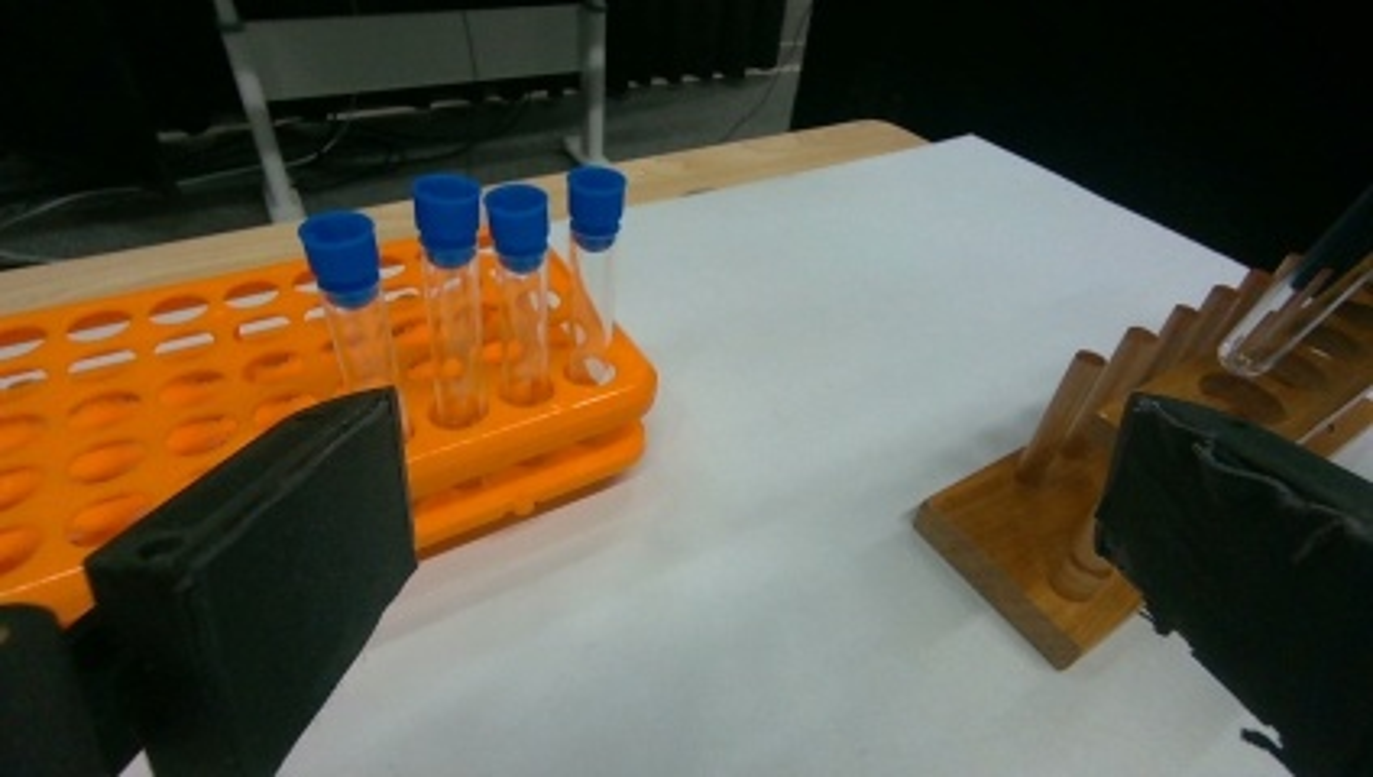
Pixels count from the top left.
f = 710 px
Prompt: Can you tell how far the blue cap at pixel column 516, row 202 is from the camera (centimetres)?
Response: approx. 18 centimetres

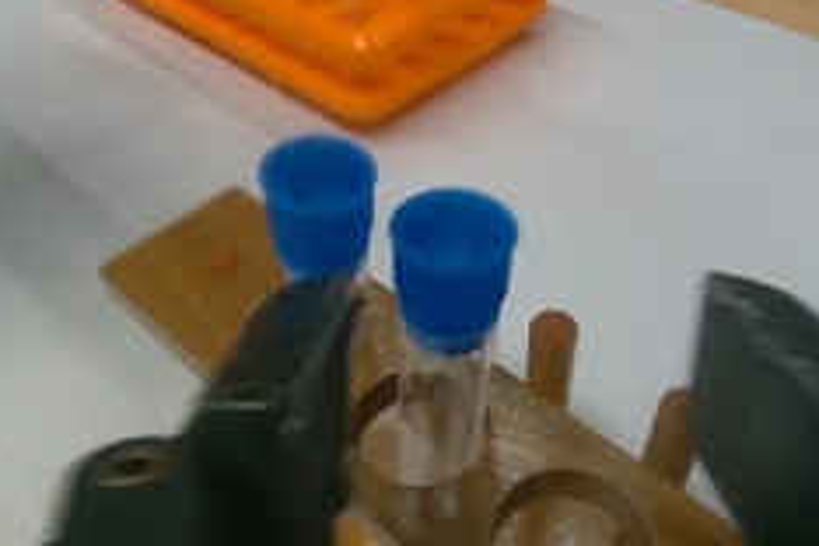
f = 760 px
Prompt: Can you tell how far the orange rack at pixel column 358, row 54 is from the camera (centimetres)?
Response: approx. 29 centimetres

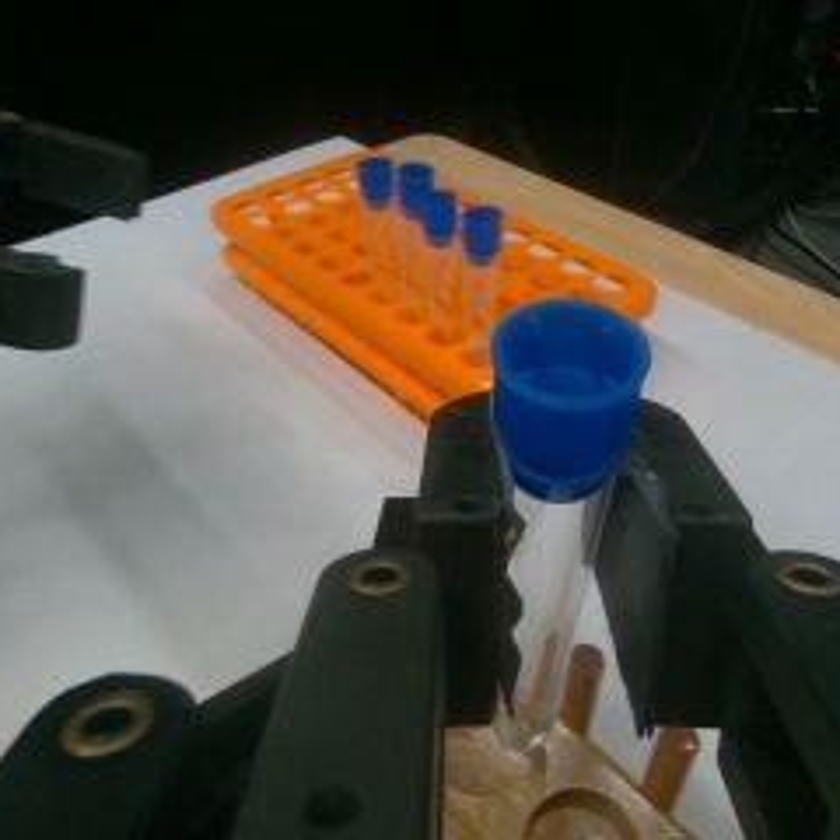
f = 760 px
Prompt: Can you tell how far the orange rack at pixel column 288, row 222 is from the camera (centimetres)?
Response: approx. 43 centimetres

